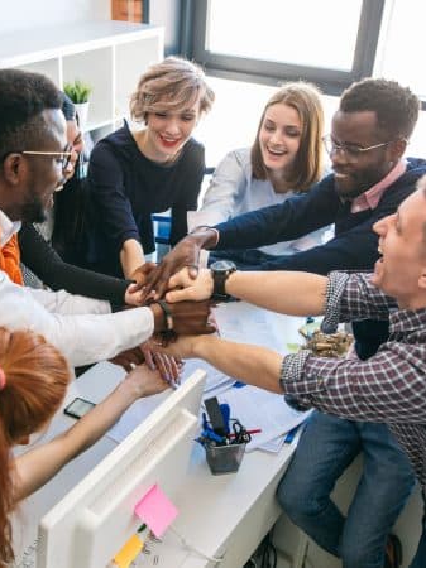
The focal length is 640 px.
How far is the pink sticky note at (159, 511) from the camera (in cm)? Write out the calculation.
Edges: (142, 495), (170, 526)
Actual size parallel to the image plane: about 8.3 cm
Size in the image = sqrt((170 - 142)^2 + (526 - 495)^2) = 42 px
Distance = focal length * actual size / size in the image = 640 * 8.3 / 42 = 126.5 cm
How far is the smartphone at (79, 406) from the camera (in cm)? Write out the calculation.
Edges: (63, 411), (95, 404)
Actual size parallel to the image plane: about 9.1 cm
Size in the image = sqrt((95 - 63)^2 + (411 - 404)^2) = 33 px
Distance = focal length * actual size / size in the image = 640 * 9.1 / 33 = 176.5 cm
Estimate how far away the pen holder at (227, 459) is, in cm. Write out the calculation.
Edges: (205, 454), (244, 454)
Actual size parallel to the image plane: about 9.6 cm
Size in the image = 244 - 205 = 39 px
Distance = focal length * actual size / size in the image = 640 * 9.6 / 39 = 157.5 cm
